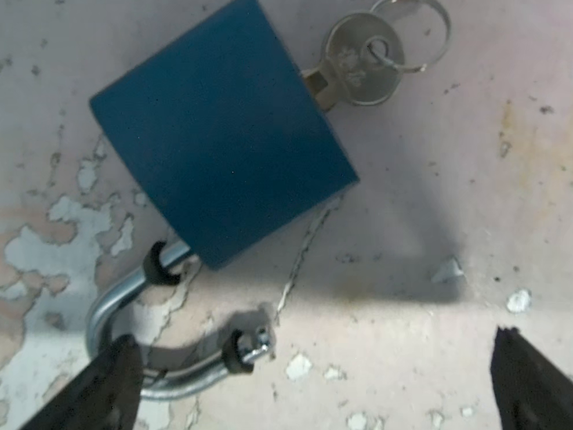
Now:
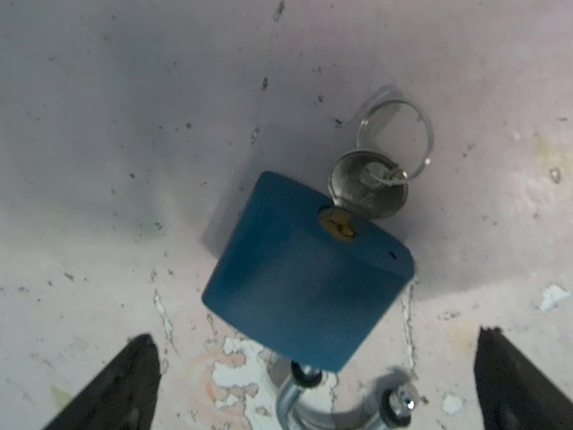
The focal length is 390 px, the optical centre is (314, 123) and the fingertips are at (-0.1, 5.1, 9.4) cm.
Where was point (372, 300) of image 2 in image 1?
[303, 193]
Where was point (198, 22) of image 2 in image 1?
out of view
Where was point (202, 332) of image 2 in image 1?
[30, 176]
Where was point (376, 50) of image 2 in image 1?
out of view
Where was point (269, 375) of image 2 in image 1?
[96, 269]
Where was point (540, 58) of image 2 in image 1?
[543, 33]
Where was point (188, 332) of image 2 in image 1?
[8, 169]
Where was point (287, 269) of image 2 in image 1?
[238, 108]
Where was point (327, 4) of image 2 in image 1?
out of view
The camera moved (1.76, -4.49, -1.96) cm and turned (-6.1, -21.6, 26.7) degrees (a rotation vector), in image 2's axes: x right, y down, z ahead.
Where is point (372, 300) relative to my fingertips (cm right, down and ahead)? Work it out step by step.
Same point in image 1: (303, 193)
Lens distortion: small
Corrected for the turn = (303, 193) rotated by (6.1, 21.6, -26.7) degrees = (476, 117)
Disparity in y = 117 - 300 = -183 px
Pixels from centre = 117 - 123 = -6 px
Depth = (focal length · move down - pixels from centre · move ahead) / disparity = (390 · (-4.49) - (-6) · (-1.96)) / (-183) = (-1751.1 - 11.76) / (-183) = -1762.86 / (-183) = 9.6 cm
Right of the camera ≈ 1.4 cm
Down from the camera ≈ 4.0 cm
Offset = (right, down, depth) - fingertips = (1.4, 4.0, 9.6) - (-0.1, 5.1, 9.4) = (1.5, -1.1, 0.2) cm
Between the fingers? maybe
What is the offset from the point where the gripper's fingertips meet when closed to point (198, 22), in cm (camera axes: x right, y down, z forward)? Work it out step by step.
Same point in image 1: out of view, so can't triangulate
Estimated depth ≈ 9.6 cm
Right of the camera ≈ -2.9 cm
Down from the camera ≈ -2.3 cm
Offset = (right, down, depth) - fingertips = (-2.9, -2.3, 9.6) - (-0.1, 5.1, 9.4) = (-2.8, -7.4, 0.2) cm
Between the fingers? no
